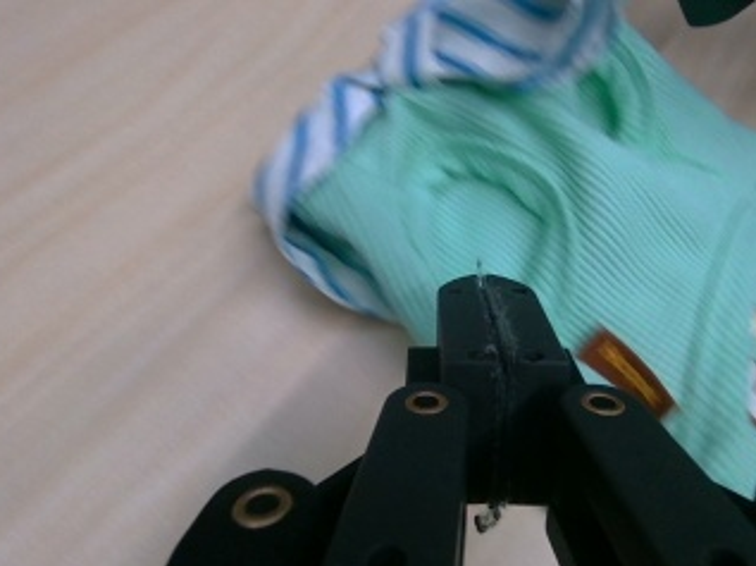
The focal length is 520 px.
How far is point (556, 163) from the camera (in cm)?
16.4
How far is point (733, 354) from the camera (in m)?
0.162
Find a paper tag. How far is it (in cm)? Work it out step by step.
Position in the image: (609, 357)
Edge pixels: (591, 342), (673, 408)
Span in the image = √((673 - 591)² + (408 - 342)²) = 105 px
Actual span ≈ 3.1 cm
Depth = focal length · actual span / span in the image = 520 · 3.1 / 105 = 15.4 cm
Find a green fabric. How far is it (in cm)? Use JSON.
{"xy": [688, 232], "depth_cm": 16.9}
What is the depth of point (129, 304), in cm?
15.6
